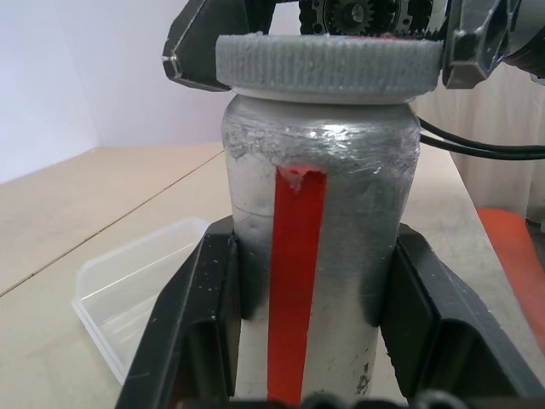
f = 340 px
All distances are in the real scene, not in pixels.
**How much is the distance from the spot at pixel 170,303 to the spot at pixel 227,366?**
1.7 cm

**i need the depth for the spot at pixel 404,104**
6.5 cm

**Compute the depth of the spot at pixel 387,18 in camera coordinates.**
11.1 cm

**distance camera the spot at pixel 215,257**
7.2 cm

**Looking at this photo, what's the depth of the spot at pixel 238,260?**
8.0 cm

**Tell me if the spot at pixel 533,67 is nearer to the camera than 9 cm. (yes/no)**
No

